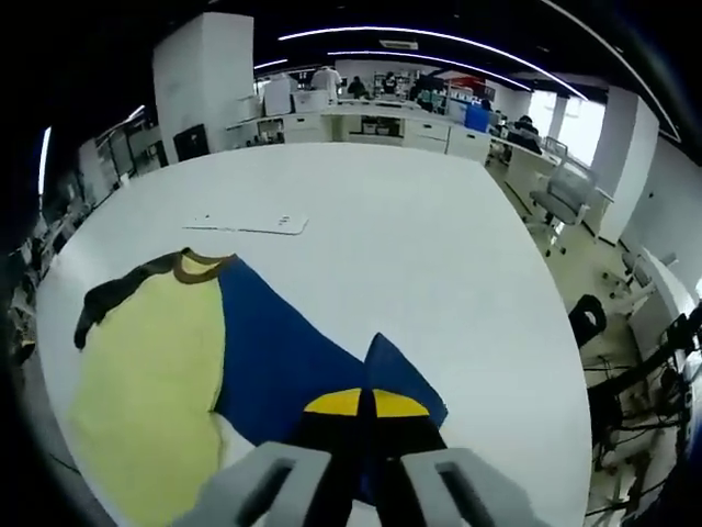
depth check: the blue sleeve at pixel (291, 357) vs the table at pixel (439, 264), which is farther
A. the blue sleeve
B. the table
B. the table
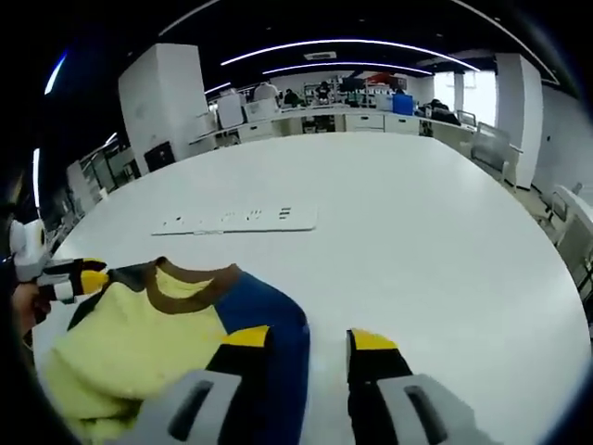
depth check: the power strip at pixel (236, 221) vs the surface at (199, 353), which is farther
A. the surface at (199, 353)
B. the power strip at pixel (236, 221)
B. the power strip at pixel (236, 221)
